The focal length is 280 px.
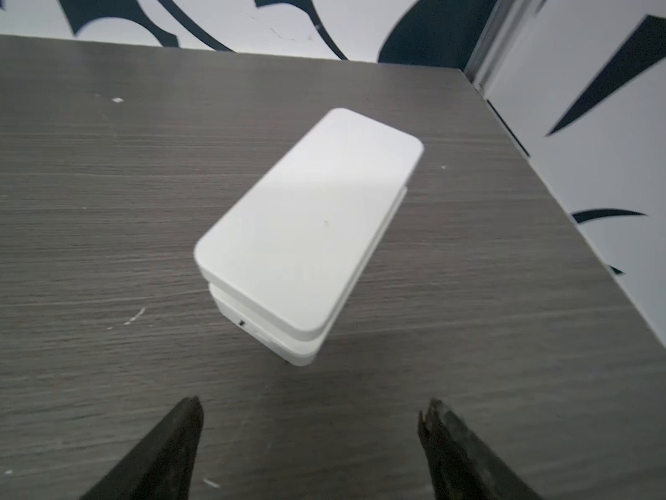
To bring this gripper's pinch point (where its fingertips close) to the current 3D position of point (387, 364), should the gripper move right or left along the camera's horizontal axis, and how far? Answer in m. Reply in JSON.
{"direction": "right", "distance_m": 0.034}

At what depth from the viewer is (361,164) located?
16.3 cm

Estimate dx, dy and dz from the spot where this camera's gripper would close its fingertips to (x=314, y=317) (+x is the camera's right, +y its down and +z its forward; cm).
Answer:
(-0.4, -2.7, 1.6)

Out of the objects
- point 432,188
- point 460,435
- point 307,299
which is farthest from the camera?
point 432,188

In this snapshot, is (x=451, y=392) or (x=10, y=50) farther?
(x=10, y=50)

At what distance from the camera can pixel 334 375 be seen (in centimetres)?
15.0

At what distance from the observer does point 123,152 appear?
21.6cm

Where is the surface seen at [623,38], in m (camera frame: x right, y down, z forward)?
(0.259, -0.175, 0.263)

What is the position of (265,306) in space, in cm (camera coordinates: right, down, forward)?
(-2.7, 2.1, 11.0)

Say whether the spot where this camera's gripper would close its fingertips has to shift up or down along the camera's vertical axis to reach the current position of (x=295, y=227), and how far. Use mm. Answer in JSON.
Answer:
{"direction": "up", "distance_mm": 61}

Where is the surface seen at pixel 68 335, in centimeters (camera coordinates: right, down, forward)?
(-13.9, 4.2, 13.9)

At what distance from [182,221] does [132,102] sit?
0.502 ft

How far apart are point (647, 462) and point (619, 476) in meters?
0.021

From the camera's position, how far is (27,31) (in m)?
0.306

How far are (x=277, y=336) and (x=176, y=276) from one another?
8.6 centimetres

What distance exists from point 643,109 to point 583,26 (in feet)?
0.355

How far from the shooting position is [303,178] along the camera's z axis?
152 millimetres

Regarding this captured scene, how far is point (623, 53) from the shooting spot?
0.264m

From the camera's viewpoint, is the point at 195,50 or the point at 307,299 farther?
the point at 195,50

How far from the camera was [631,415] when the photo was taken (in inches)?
6.56

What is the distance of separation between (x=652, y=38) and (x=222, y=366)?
15.85 inches

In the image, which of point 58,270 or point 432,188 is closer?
point 58,270

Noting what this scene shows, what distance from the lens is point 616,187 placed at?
0.271 m

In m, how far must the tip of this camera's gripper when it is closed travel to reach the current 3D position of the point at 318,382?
0.054

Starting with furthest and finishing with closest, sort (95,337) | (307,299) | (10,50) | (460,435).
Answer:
(10,50) → (95,337) → (307,299) → (460,435)

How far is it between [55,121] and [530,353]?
1.290 feet

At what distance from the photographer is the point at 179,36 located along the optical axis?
13.23 inches
